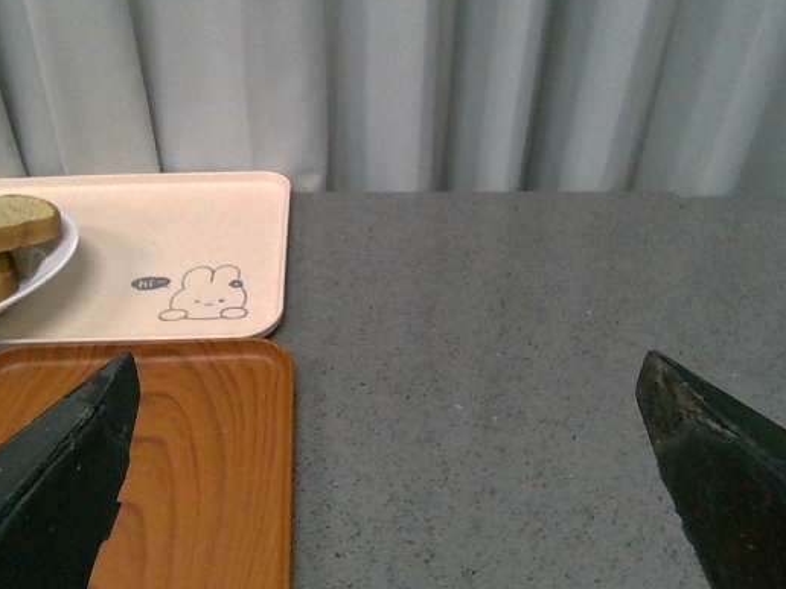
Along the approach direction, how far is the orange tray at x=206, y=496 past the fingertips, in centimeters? Counting only the direction the gripper points, the orange tray at x=206, y=496 is ahead of the jaw tips by 13.9 centimeters.
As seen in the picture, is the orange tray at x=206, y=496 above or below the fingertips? The orange tray at x=206, y=496 appears below the fingertips in the picture.
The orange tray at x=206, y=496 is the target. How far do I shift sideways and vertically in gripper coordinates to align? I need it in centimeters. The sideways and vertical offset from the gripper's axis to the orange tray at x=206, y=496 is 7.5 centimeters left and 22.5 centimeters down.
